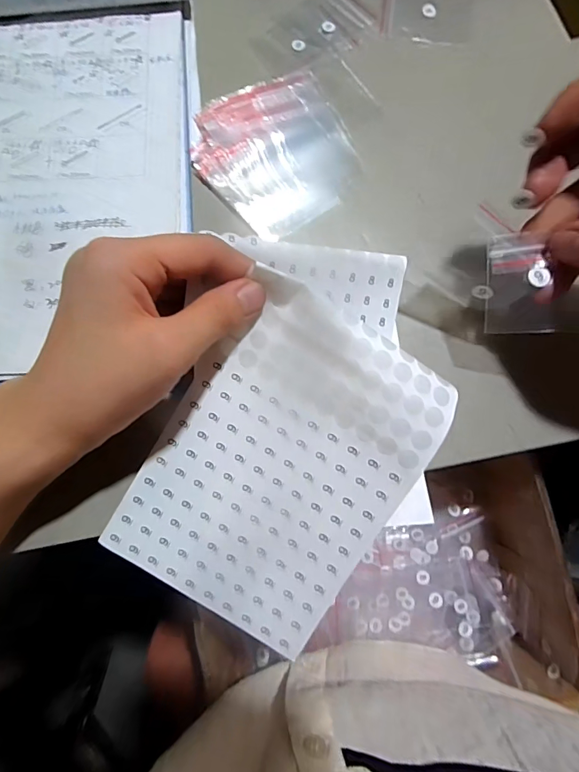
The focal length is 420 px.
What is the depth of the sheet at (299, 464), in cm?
22.3
